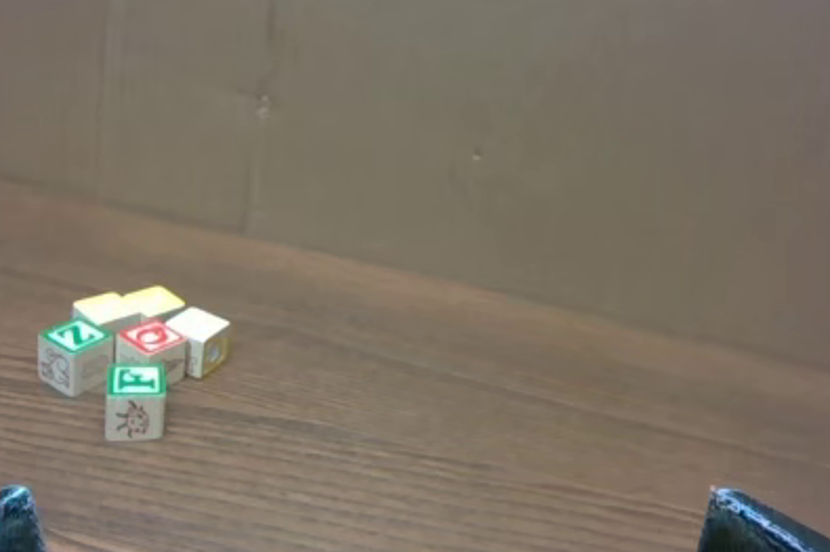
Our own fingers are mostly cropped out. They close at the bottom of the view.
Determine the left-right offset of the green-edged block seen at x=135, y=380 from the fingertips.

4.9 inches to the left

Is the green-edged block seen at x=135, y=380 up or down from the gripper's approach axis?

down

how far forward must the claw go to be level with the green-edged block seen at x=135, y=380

approx. 9.4 inches

